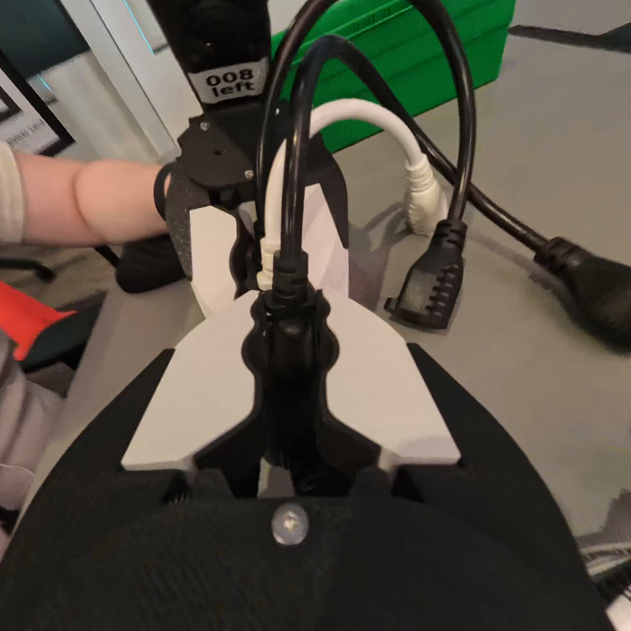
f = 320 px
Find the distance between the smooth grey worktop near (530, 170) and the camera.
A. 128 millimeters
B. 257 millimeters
B
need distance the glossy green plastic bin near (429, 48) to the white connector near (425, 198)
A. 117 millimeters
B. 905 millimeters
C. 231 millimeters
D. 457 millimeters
C
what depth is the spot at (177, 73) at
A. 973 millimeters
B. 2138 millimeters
B
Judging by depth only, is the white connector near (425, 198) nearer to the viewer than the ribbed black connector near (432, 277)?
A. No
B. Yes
A
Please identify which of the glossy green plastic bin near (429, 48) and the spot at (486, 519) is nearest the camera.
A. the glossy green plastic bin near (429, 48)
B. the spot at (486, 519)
B
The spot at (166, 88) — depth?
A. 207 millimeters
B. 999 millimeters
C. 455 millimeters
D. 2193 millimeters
D
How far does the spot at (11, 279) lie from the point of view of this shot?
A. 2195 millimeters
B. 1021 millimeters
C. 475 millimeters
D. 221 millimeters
A
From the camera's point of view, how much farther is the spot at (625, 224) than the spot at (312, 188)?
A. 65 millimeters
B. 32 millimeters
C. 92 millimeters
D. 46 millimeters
B
